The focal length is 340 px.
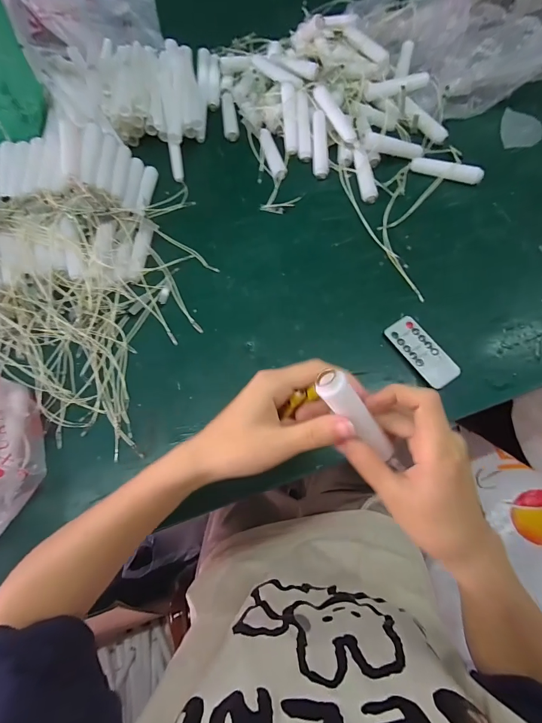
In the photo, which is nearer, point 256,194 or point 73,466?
point 73,466

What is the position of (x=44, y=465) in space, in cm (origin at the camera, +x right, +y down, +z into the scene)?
(-22.9, 10.5, 34.8)

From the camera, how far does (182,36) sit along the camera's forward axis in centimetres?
83.2

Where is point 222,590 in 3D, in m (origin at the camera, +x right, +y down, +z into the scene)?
(-0.062, 0.295, 0.444)

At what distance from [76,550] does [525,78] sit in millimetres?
766

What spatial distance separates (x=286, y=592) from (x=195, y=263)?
399mm

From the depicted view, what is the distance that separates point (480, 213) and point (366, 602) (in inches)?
19.34

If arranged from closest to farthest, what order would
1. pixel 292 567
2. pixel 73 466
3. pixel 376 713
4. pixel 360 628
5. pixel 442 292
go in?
pixel 376 713 < pixel 360 628 < pixel 73 466 < pixel 442 292 < pixel 292 567

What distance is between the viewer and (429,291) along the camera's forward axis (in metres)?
0.406

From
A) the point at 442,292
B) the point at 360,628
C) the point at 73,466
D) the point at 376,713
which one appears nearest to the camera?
the point at 376,713

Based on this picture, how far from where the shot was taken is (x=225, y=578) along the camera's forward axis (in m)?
0.473

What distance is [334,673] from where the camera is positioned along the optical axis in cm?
25.3

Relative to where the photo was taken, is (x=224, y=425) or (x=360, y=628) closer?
(x=224, y=425)

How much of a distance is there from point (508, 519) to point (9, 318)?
76.0cm

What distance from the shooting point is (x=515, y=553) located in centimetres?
51.8

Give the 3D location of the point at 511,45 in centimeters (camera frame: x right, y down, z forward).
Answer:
(33.9, -44.4, 48.5)

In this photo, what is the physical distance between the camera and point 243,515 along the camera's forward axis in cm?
60.5

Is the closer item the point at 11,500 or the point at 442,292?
the point at 11,500

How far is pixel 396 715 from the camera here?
205 mm

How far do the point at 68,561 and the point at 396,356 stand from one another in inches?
13.78

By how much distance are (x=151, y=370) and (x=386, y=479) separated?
278mm

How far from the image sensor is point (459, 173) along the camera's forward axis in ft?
1.480

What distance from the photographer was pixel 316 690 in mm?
236
